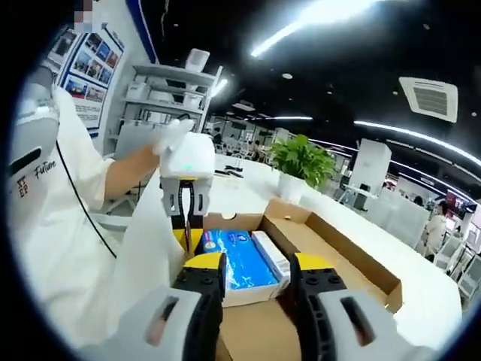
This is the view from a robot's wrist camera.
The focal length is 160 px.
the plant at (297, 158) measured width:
17.4cm.
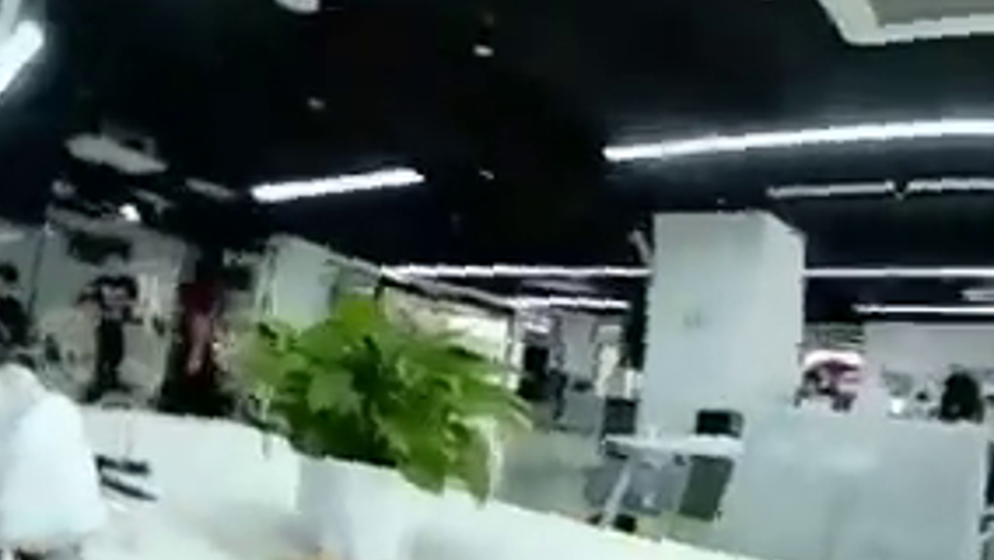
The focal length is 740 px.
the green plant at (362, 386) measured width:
19.0cm.
